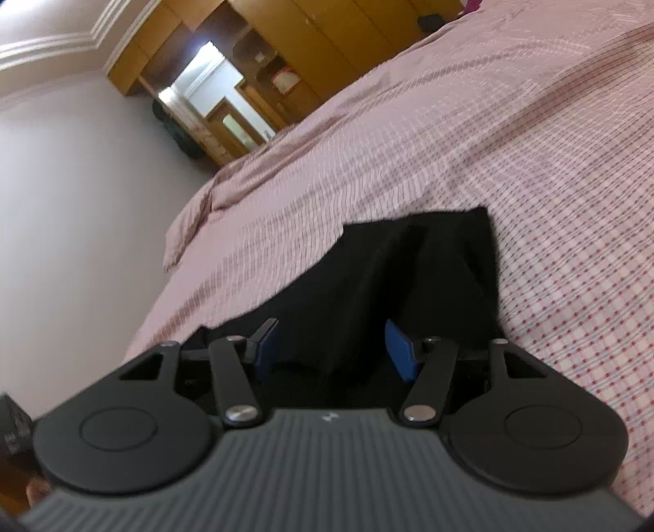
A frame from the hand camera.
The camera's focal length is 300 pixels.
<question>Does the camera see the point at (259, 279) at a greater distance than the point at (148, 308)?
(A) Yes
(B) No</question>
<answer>(B)</answer>
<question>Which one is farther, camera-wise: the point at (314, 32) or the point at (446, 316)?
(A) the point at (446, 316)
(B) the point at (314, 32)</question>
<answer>(B)</answer>
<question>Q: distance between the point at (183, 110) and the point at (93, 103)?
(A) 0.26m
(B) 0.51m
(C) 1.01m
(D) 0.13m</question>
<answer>(C)</answer>
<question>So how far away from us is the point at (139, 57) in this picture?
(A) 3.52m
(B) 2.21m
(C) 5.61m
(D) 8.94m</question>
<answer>(B)</answer>
